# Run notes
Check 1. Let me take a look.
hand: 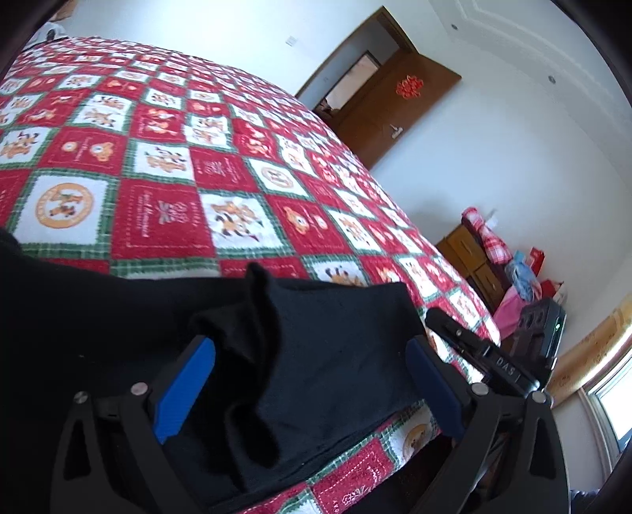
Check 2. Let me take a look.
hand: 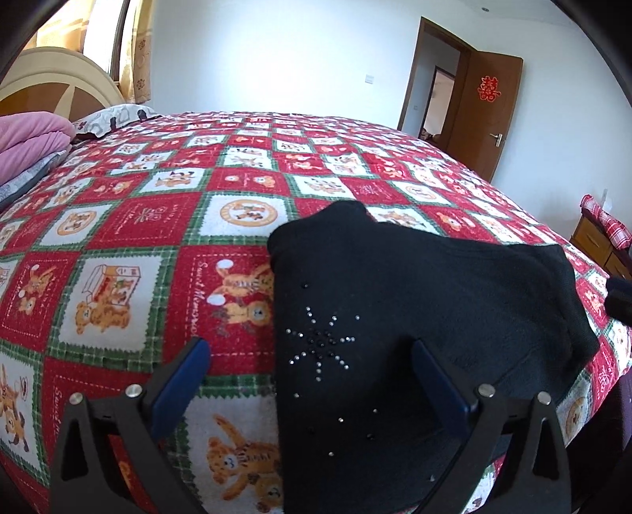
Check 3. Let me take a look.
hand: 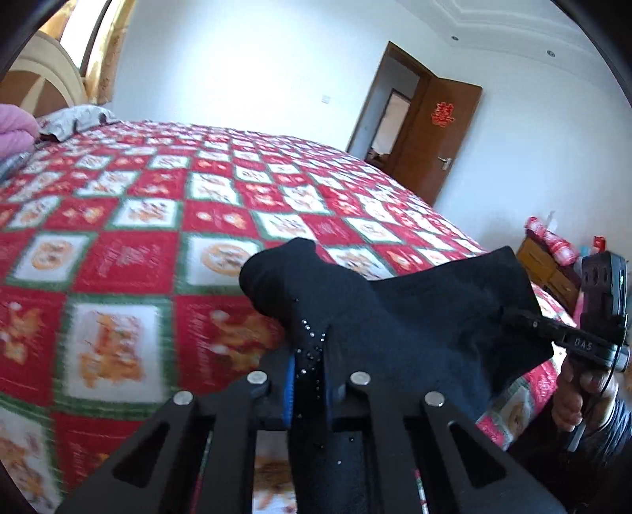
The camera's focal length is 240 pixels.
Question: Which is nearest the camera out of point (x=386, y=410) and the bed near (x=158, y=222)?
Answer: It looks like point (x=386, y=410) is nearer.

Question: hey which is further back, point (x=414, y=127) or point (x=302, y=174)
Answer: Farther: point (x=414, y=127)

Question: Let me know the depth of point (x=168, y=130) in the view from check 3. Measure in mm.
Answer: The depth is 752 mm.

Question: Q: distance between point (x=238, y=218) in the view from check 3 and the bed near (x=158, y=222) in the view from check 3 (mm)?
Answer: 106 mm or so.

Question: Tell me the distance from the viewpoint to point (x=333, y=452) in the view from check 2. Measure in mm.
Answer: About 78 mm.

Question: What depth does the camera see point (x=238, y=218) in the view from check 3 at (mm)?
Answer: It's roughly 304 mm from the lens.

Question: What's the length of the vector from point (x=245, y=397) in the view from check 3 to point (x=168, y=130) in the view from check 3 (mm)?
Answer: approx 1079 mm

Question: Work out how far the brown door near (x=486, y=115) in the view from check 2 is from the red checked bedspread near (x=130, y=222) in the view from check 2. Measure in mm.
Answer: About 3016 mm.

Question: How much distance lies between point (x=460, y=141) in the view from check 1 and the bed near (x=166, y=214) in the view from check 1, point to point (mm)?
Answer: It's about 2583 mm.

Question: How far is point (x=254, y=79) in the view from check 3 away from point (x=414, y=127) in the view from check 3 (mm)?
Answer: Best guess: 1993 mm.

